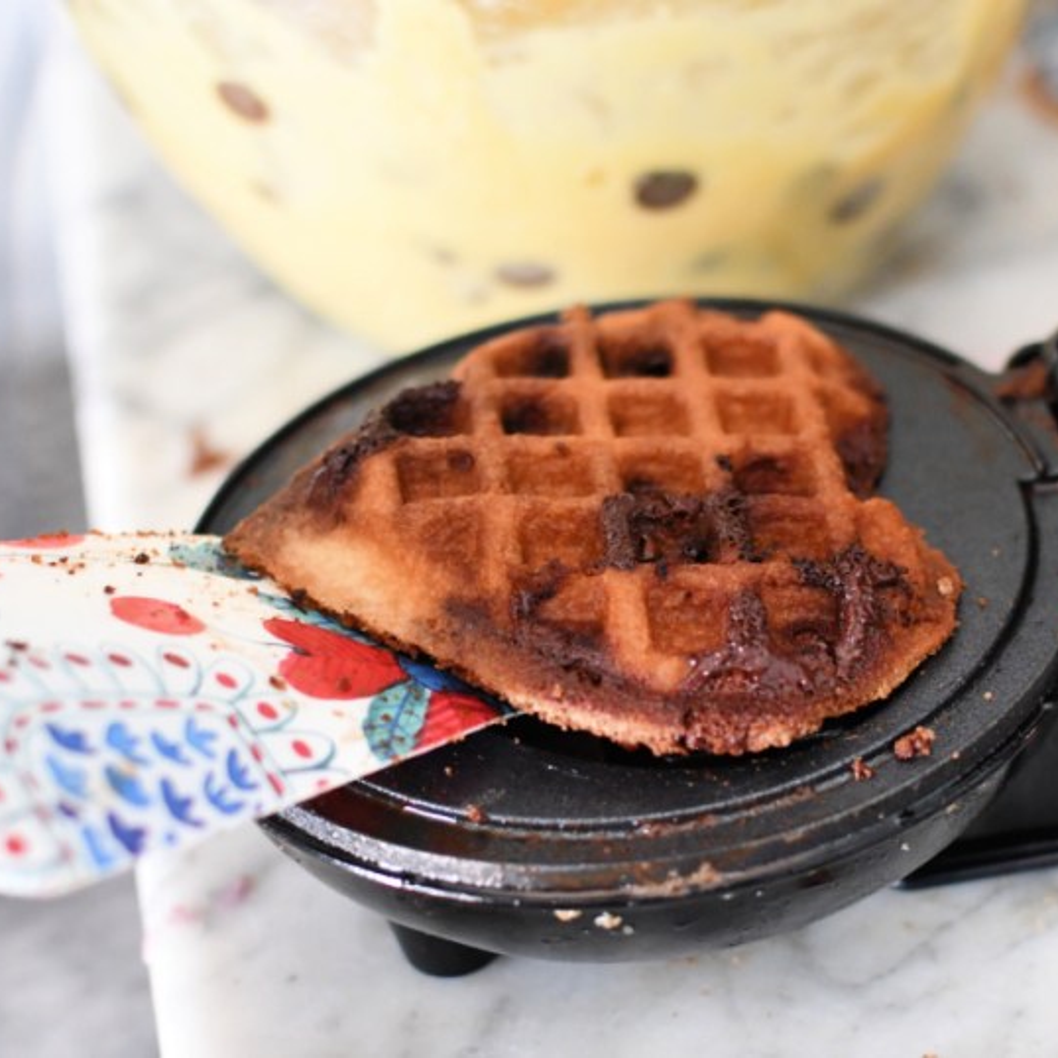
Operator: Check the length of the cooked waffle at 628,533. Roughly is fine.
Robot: Roughly 0.10 m at its longest.
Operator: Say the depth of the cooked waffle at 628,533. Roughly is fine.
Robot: 0.33 m, roughly.
